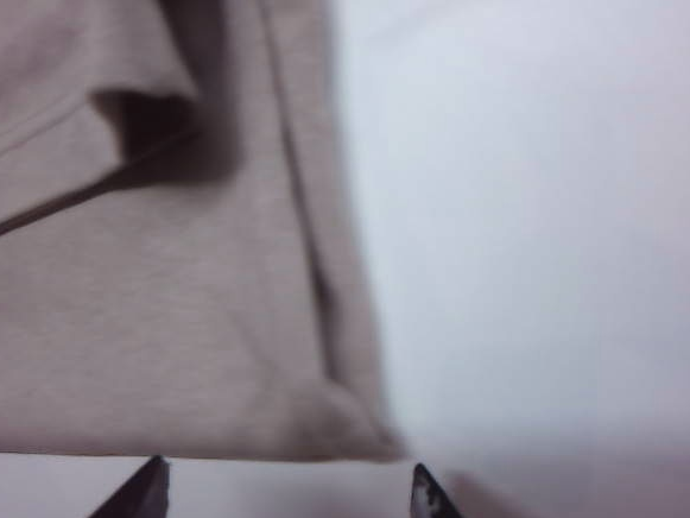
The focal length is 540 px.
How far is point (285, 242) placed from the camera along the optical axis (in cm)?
13.5

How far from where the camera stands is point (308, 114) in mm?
129

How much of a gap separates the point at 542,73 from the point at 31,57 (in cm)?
15.8

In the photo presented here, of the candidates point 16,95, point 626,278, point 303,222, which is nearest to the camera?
point 626,278

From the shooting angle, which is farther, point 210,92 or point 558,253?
point 210,92

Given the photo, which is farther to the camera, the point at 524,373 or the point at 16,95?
the point at 16,95

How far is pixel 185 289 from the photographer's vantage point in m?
0.154

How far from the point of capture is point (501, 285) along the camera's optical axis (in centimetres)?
11.2

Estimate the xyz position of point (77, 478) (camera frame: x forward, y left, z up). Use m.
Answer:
(0.188, 0.093, -0.076)

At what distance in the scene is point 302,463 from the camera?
0.460ft

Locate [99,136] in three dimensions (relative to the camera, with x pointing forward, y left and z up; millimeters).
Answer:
(163, 74, 37)

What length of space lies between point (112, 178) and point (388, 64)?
0.093 m

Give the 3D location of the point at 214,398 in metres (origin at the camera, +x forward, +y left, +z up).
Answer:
(0.150, 0.036, -0.039)

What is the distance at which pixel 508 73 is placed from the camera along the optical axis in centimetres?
10.7

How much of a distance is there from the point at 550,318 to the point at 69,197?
0.487ft

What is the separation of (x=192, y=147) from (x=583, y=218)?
100 millimetres

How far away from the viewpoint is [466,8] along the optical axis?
110 mm

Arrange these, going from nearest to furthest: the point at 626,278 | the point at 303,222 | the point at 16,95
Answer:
1. the point at 626,278
2. the point at 303,222
3. the point at 16,95

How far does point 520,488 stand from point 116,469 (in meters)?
0.130

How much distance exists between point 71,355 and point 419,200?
0.135 metres

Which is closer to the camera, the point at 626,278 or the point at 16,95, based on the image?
the point at 626,278

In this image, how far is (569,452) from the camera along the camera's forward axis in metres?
0.108

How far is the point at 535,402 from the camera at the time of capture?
111mm
